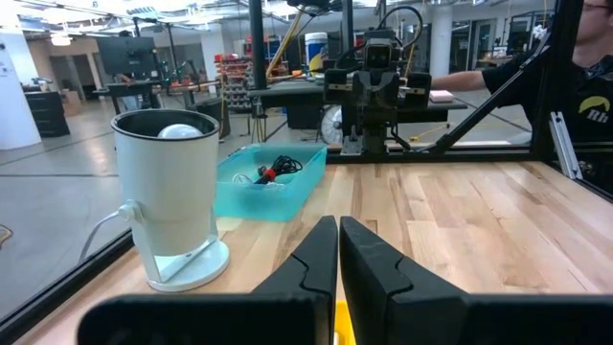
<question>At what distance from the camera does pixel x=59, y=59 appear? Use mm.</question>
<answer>Around 3885mm.</answer>
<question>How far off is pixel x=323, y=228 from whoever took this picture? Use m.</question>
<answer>Around 0.094m.</answer>
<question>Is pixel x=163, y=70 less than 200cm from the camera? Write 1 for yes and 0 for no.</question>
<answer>0</answer>
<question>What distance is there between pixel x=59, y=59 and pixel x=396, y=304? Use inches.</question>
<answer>Around 204.5in.</answer>
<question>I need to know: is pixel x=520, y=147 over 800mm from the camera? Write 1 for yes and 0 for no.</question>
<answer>0</answer>
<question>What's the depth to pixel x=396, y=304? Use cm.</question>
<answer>Around 5.5cm.</answer>
